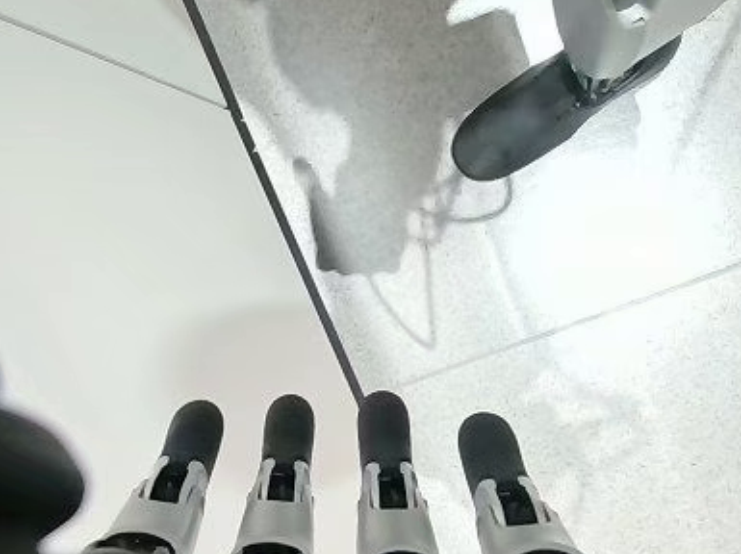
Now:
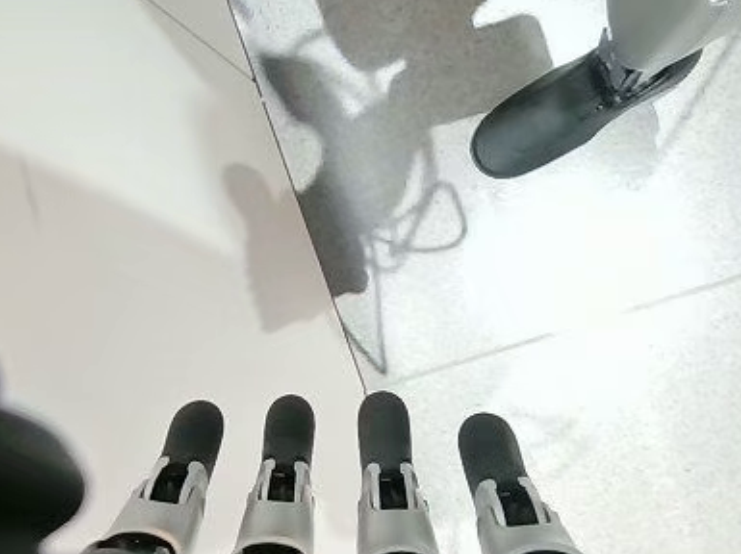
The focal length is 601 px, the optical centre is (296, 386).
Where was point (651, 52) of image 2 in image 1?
[595, 65]
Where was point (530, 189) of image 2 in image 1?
[514, 190]
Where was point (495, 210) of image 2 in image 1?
[480, 214]
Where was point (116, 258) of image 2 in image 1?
[62, 332]
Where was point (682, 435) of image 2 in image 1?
[686, 429]
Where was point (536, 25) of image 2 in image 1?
[510, 23]
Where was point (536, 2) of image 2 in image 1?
out of view
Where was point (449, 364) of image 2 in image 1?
[445, 369]
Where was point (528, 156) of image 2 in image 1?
[508, 158]
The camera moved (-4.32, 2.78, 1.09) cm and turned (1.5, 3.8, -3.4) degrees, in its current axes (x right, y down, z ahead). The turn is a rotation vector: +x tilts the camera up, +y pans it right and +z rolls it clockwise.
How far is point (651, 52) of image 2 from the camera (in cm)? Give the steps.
In image 1: (595, 65)
Lens distortion: too large to triangulate
Depth by eye ~ 35.1 cm
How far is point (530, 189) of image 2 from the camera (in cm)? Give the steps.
In image 1: (514, 190)
Lens distortion: small
With the camera's turn undone = (514, 190) rotated by (-1.5, -3.8, 3.4) degrees = (479, 223)
Parallax in x = 479 - 530 = -51 px
Pixels from centre = 479 - 296 = 183 px
Depth = (focal length * move right - pixels from centre * move ahead) / parallax = (601 * (-4.32) - 183 * 1.09) / (-51) = (-2596.32 - 199.47) / (-51) = -2795.79 / (-51) = 54.8 cm
